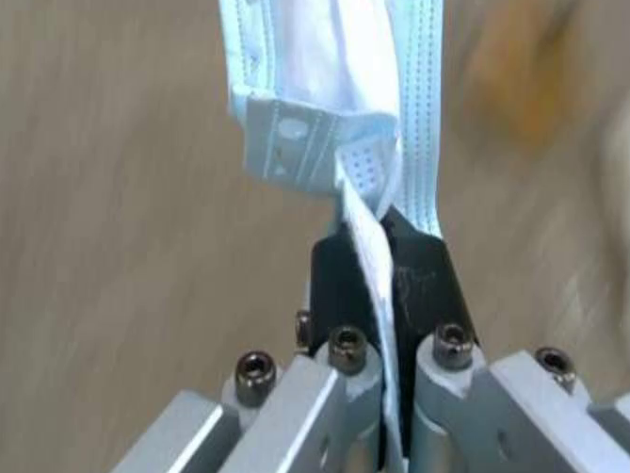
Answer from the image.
**Which is closest to the camera between the spot at pixel (24, 463) and the spot at pixel (241, 277)?
1. the spot at pixel (241, 277) 2. the spot at pixel (24, 463)**
2.

**Report the point-to-point distance between the spot at pixel (1, 241) and the spot at pixel (13, 234).**
9 millimeters

**If you measured from the camera, how much farther would the spot at pixel (530, 187) be than the spot at pixel (94, 207)?
1. 51 millimeters 2. 72 millimeters**
2.

**what is distance of the spot at pixel (47, 204) to the camera
1. 253 millimeters 2. 369 millimeters**
2.

**Tell me the distance between the camera and the spot at pixel (1, 241).
1. 235 millimeters 2. 158 millimeters 3. 351 millimeters 4. 106 millimeters**
3.

**In this picture, how far from the camera is the spot at pixel (13, 234)?
1. 241 millimeters 2. 355 millimeters**
2.

